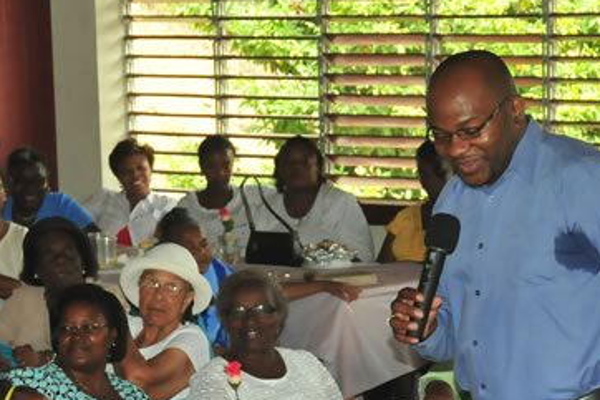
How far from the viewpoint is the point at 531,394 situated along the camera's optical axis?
12.5 ft

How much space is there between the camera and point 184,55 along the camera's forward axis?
11092 mm

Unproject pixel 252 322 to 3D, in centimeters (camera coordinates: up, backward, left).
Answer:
(-39, -564, 15)

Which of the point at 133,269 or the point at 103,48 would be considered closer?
the point at 133,269

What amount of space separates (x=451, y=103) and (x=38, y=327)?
3577mm

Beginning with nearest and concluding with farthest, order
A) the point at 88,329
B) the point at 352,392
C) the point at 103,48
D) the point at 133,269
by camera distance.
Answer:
the point at 88,329
the point at 133,269
the point at 352,392
the point at 103,48

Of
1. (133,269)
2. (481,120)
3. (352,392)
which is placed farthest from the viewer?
(352,392)

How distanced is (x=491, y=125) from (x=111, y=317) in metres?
2.00

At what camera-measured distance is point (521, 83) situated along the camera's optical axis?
975 centimetres

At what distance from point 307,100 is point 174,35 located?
3.41ft

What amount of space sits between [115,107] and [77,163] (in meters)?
0.43

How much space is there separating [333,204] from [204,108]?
1959mm

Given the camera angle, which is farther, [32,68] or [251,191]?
[32,68]

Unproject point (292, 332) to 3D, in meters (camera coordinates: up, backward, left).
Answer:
(-0.64, -8.58, 0.04)

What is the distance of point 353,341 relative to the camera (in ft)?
27.3

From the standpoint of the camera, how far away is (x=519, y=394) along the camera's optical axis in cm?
382

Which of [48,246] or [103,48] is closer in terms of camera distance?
[48,246]

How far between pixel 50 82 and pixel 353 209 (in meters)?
3.05

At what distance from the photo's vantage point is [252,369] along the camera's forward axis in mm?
5654

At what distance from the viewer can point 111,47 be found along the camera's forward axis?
11.3 m

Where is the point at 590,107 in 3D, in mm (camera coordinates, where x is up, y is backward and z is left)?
(487, -9454, -1529)

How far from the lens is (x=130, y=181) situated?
986cm

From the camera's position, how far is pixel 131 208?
32.5 ft
